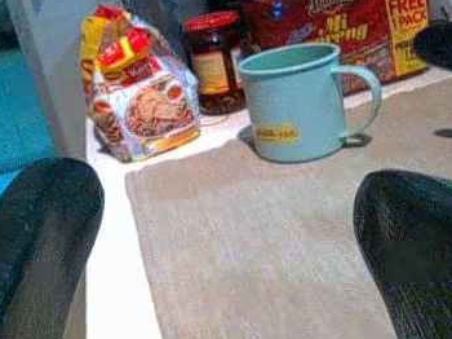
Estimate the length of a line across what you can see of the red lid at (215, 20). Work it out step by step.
Real span ≈ 6.0 cm
Edge pixels: (183, 26), (238, 16)
Apparent span = √((238 - 183)² + (26 - 16)²) = 56 px
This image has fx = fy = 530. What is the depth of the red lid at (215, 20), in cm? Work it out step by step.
Depth = focal length · real span / apparent span = 530 · 6.0 / 56 = 56.8 cm
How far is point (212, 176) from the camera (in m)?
0.44
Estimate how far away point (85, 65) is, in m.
0.57
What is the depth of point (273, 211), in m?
0.36
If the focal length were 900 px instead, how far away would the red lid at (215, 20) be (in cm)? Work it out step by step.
Depth = focal length · real span / apparent span = 900 · 6.0 / 56 = 96.4 cm
